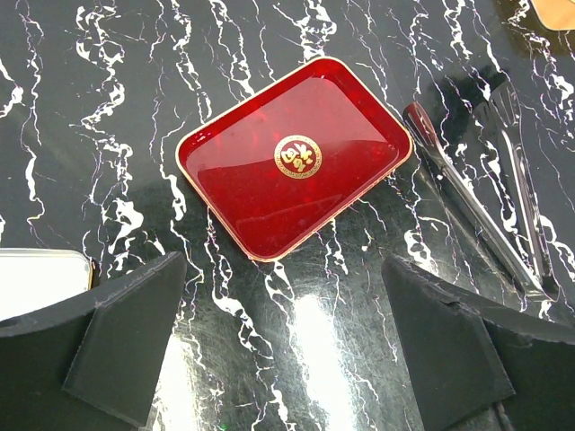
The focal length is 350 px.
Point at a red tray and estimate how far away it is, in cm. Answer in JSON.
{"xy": [252, 193], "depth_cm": 38.7}
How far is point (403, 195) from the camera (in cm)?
41.3
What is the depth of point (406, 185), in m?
0.417
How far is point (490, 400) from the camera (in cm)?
7.6
